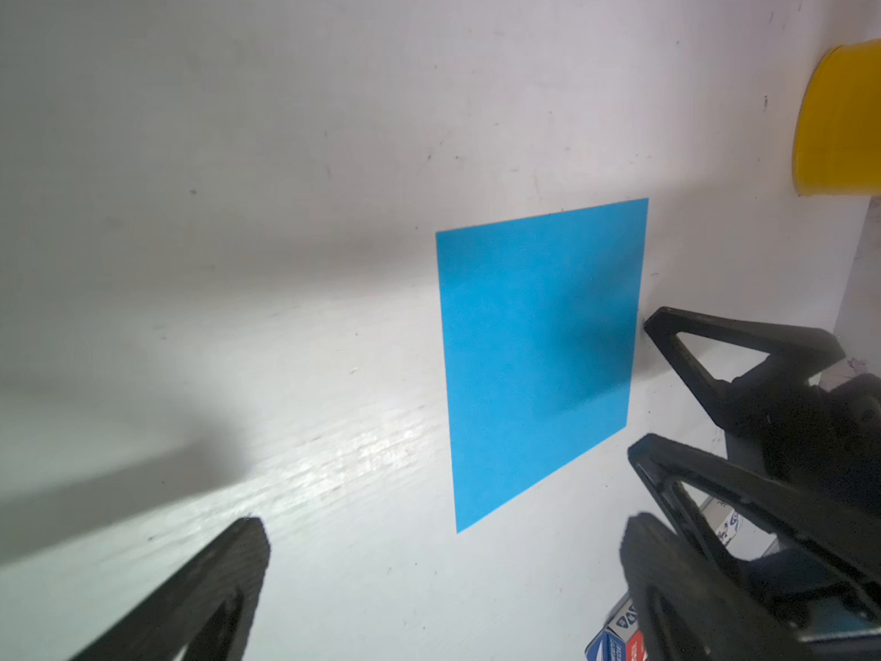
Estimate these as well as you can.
what's the forward distance to the bright blue square paper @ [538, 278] from the fingertips along the tool axis
roughly 7.9cm
Is the tool tip left of the bright blue square paper?
yep
To point my fingers straight at the bright blue square paper, up or down in my image?
up
